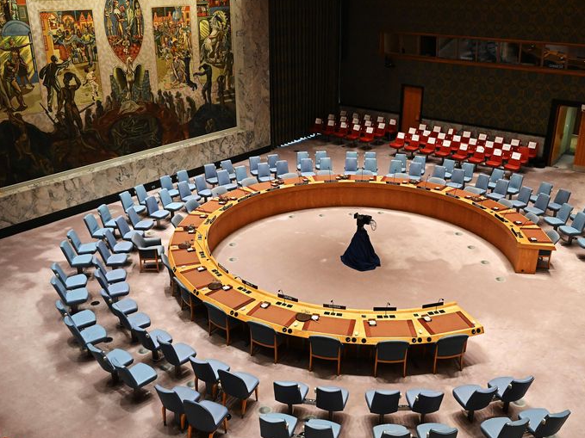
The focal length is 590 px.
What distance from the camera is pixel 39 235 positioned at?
44.1 feet

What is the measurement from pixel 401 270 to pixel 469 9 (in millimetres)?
10238

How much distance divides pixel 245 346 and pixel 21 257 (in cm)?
582

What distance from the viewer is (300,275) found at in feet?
38.4

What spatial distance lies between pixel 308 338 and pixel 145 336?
2.43 m

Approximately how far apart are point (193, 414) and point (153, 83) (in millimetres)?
10504

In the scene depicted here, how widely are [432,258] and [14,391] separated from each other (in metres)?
8.13

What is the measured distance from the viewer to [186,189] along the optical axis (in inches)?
573

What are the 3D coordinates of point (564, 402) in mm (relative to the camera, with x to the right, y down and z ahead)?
(3814, 2568, 8367)

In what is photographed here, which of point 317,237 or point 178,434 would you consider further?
point 317,237

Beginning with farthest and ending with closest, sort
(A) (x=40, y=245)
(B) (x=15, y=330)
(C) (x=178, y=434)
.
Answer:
(A) (x=40, y=245) > (B) (x=15, y=330) > (C) (x=178, y=434)

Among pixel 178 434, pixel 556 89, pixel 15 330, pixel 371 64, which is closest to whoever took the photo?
pixel 178 434

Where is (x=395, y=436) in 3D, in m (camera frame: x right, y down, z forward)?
(1.21, 2.55, 6.98)

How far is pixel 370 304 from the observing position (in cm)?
1073

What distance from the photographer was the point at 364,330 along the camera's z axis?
8.84 meters

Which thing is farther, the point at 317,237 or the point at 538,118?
the point at 538,118

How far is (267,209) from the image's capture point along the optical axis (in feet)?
47.2

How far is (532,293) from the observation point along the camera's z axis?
36.3 ft

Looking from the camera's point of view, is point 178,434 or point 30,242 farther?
point 30,242

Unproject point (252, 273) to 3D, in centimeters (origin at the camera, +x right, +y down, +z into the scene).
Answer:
(-80, 109, 1185)

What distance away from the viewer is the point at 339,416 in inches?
318

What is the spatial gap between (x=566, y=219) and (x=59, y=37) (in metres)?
12.2

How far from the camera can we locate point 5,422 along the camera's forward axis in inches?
314
